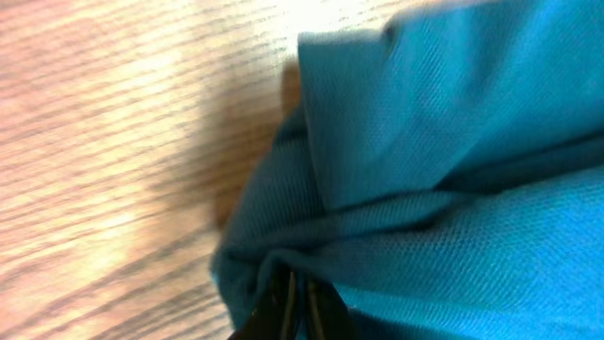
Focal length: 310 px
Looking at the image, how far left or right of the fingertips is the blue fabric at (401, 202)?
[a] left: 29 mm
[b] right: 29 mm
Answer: b
